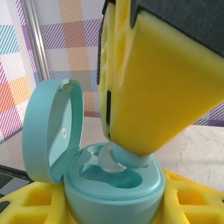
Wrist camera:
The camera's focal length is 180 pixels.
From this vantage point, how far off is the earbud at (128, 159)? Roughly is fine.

7 centimetres

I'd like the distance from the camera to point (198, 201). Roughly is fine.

7 centimetres

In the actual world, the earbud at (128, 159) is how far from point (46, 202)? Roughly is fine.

3 centimetres

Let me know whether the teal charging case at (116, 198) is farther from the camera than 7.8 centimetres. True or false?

False

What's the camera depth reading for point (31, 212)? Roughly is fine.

6 centimetres

